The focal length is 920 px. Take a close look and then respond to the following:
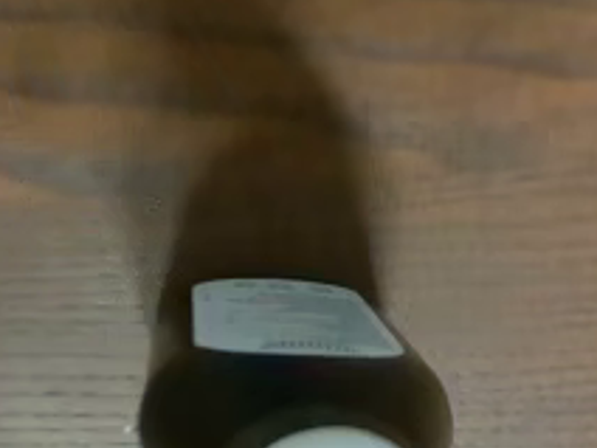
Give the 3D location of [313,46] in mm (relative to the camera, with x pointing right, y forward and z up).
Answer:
(3, 201, 38)

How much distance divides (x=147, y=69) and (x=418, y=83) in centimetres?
5.9

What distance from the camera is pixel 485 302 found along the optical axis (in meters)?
0.214

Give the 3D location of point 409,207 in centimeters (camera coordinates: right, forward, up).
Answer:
(2.4, 20.8, 0.3)

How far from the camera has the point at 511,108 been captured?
0.208 meters

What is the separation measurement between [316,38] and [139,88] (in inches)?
1.57

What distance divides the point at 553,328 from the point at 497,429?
0.088 ft

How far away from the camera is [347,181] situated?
206 millimetres

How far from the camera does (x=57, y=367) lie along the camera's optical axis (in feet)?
0.667

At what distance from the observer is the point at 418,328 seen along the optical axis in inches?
8.36

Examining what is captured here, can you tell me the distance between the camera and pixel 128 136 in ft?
0.653

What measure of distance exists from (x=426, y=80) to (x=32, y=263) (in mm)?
96

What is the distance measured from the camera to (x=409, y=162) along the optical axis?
207 mm

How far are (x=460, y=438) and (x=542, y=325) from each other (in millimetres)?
32

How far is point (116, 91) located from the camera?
0.197 metres

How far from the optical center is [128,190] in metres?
0.200

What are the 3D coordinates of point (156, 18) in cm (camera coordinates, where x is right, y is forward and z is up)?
(-3.1, 19.6, 4.4)

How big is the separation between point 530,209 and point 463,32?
4.2cm
